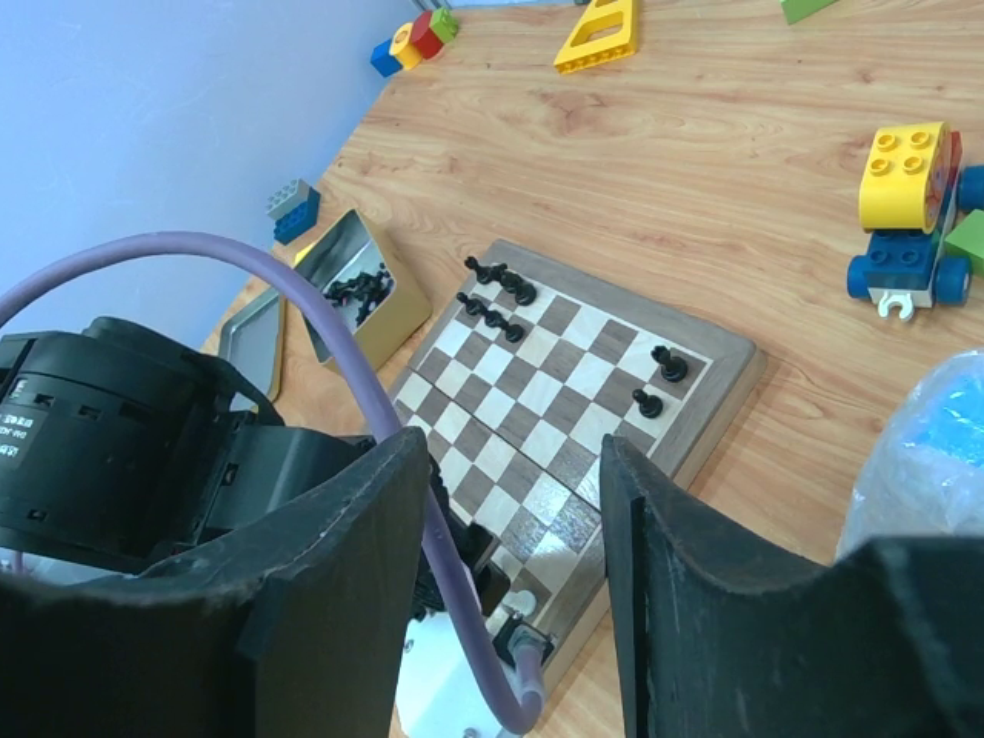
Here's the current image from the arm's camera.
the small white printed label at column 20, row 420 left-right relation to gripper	Left
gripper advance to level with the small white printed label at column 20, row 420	0.044 meters
